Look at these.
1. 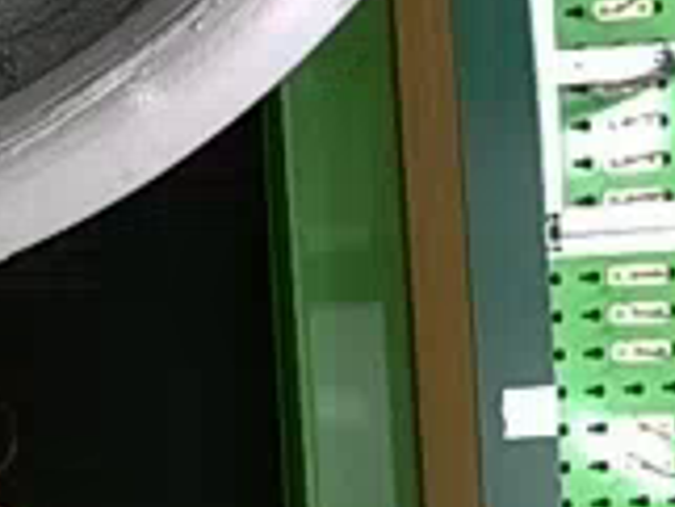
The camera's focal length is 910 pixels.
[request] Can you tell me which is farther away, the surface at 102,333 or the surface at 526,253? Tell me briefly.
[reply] Probably the surface at 102,333.
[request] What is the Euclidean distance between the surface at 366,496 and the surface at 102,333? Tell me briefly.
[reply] Around 85.0 cm, point to point.
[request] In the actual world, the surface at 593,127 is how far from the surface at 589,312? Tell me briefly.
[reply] Just about 24.3 cm.
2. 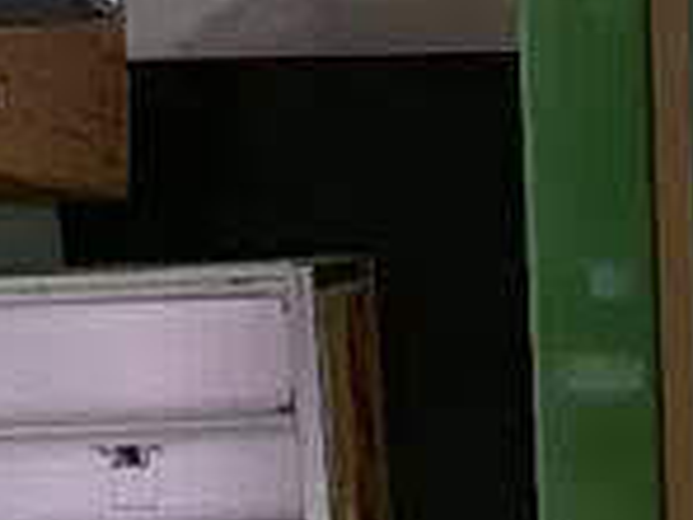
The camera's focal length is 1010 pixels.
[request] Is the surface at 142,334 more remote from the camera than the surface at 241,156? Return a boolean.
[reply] false
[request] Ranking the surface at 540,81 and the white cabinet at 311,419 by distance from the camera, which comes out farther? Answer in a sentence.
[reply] The white cabinet at 311,419 is the more distant one.
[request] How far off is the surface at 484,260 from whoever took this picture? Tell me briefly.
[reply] 126.7 cm or so.
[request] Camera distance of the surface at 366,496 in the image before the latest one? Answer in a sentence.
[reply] That's 47.2 cm.
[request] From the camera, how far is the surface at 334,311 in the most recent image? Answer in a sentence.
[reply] The camera is 92.8 cm from the surface at 334,311 in the most recent image.
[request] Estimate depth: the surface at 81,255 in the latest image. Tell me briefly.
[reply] 135.9 cm, roughly.
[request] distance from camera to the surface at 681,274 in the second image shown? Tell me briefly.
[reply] Somewhere near 44.3 cm.
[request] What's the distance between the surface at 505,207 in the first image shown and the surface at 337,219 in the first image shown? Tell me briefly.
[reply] Approximately 13.5 cm.
